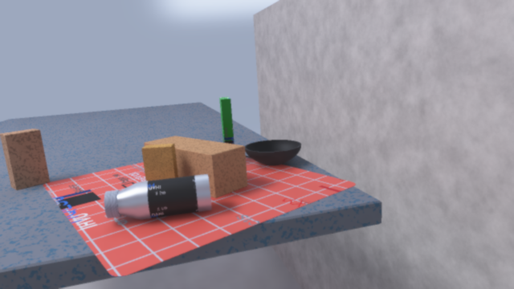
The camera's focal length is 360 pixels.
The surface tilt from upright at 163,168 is 0 degrees.
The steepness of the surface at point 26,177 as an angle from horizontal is 90 degrees.
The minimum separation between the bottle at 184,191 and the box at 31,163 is 23.4 centimeters.
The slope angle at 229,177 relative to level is 90 degrees.
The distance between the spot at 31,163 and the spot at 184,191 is 31.7 centimeters.
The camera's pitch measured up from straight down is 78 degrees.
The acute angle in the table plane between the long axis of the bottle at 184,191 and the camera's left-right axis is 12 degrees.
